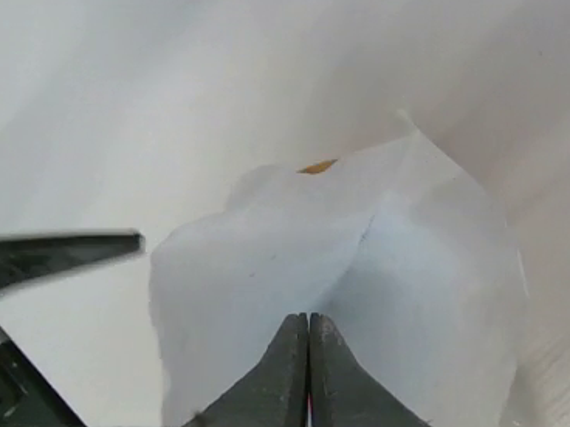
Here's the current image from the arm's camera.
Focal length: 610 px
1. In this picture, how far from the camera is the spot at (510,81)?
About 38.1 cm.
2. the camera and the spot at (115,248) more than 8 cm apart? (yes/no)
Yes.
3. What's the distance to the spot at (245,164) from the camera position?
About 42.4 cm.
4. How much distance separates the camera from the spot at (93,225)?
About 45.2 cm.
